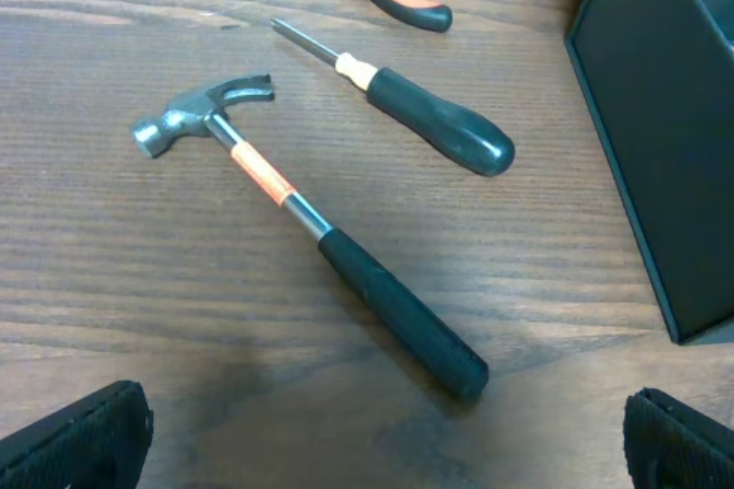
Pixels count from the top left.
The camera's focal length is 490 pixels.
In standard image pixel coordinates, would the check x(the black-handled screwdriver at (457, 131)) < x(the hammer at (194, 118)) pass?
No

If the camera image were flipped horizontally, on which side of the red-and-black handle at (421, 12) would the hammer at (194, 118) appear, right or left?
Right

